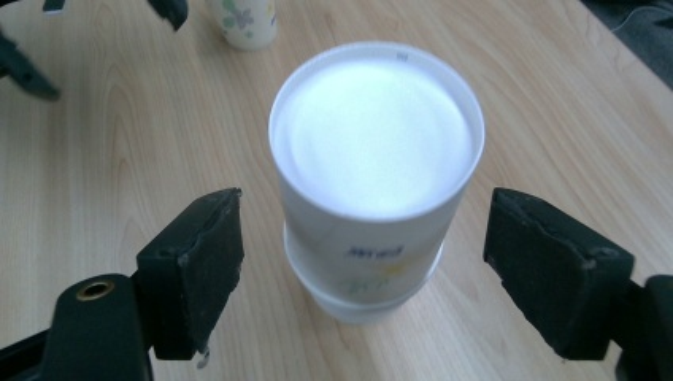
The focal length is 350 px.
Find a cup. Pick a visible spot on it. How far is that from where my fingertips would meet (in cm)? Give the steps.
Where the fingertips would meet: at (363, 210), depth ≈ 11.2 cm
Cup: at (243, 16), depth ≈ 30.4 cm
Forward = object depth − fingertip depth = 30.4 − 11.2 = 19.2 cm
Right of the fingertips ≈ -9.0 cm
Down from the fingertips ≈ -16.0 cm
Straight-line distance = √(forward² + right² + down²) = √(19.2² + (-9.0)² + (-16.0)²) = 26.6 cm
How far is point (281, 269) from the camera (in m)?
0.252
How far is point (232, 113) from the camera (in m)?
0.312
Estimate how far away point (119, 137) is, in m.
0.307
